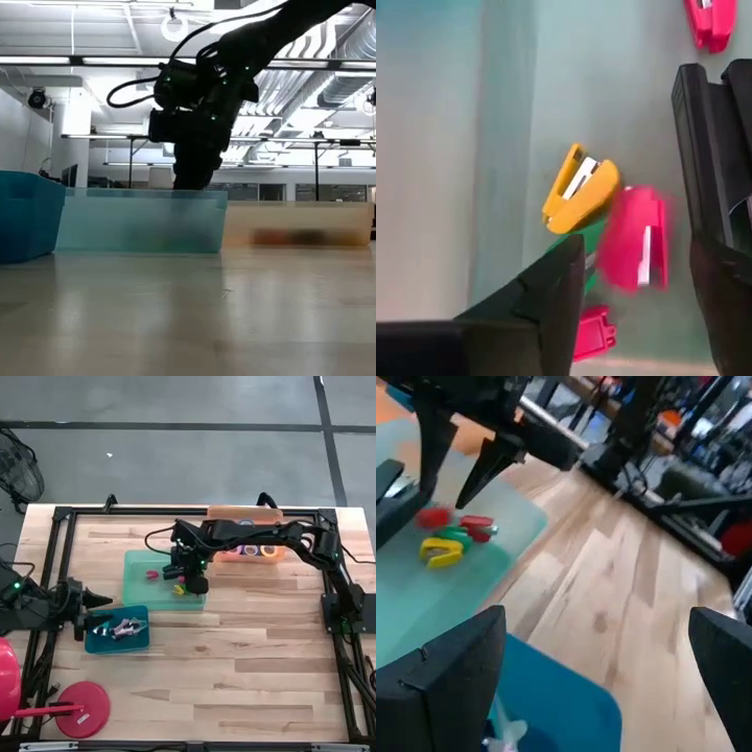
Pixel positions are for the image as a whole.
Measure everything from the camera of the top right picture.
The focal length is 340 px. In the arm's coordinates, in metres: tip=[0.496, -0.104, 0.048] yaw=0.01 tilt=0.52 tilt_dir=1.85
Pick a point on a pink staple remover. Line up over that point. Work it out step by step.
Pink staple remover: at (637, 251)
Going straight down, the gripper lands at: (643, 245)
Offset right in the picture ≈ -0.002 m
Offset up in the picture ≈ -0.002 m
Picture right, in the arm's axes = (cos(yaw), sin(yaw)) = (cos(0.01), sin(0.01)) = (1.000, 0.010)
Picture up, in the arm's axes = (-sin(yaw), cos(yaw)) = (-0.010, 1.000)
Move = offset right × picture right + offset up × picture up = -0.002 × (1.000, 0.010) + (-0.002) × (-0.010, 1.000) = (-0.002, -0.002) m
Target = tip + move = (0.496, -0.104) + (-0.002, -0.002) = (0.494, -0.106) m
Length of the move = √((-0.002)² + (-0.002)²) = 0.003 m
Lined up before the move (within 0.02 m)? 0.003 < 0.02, so yes
